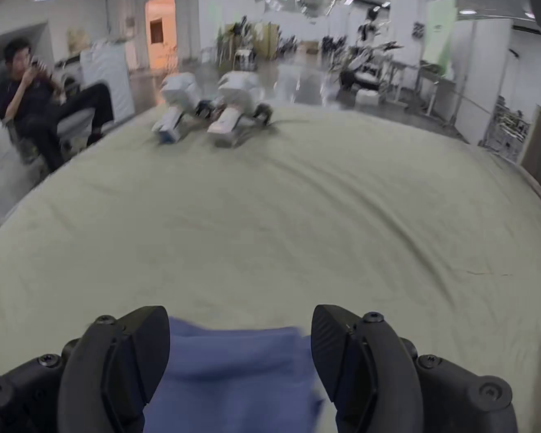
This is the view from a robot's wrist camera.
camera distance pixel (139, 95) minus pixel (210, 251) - 286.3 centimetres
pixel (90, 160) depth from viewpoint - 51.3 centimetres
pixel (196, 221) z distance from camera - 37.0 centimetres
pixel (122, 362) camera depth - 5.8 centimetres
